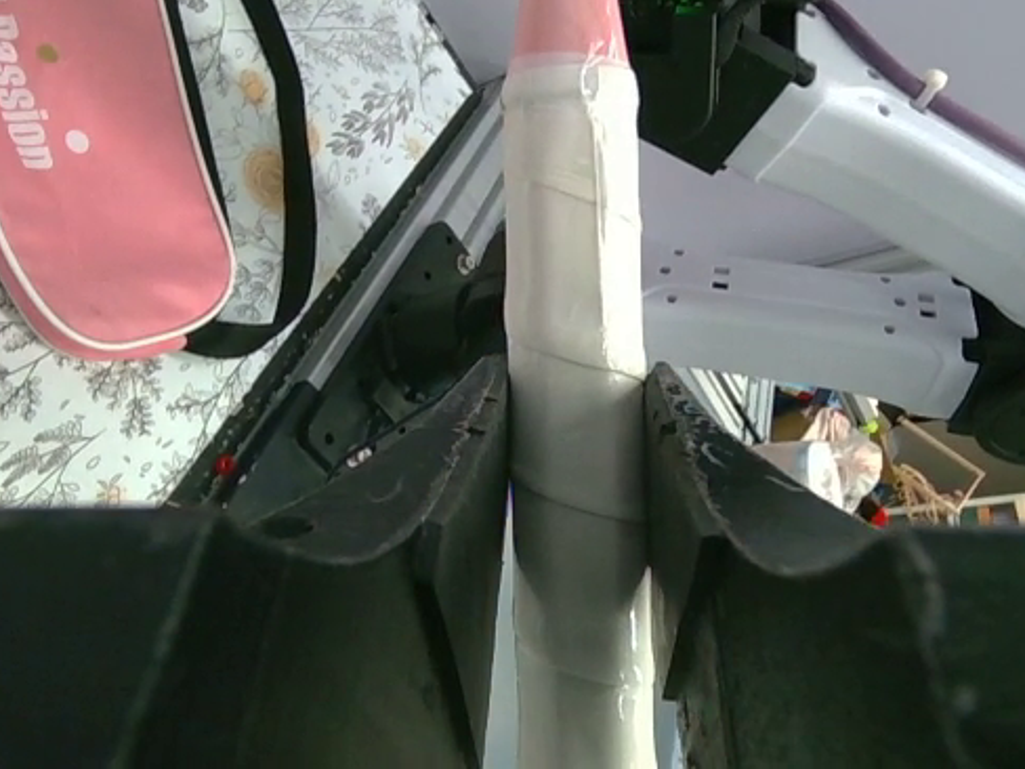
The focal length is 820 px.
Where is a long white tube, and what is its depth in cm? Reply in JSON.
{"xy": [570, 91], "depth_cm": 12.5}
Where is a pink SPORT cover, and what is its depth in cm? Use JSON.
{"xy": [51, 112], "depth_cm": 34.9}
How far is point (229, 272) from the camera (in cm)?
39.9
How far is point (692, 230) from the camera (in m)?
0.810
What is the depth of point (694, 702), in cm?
6.7
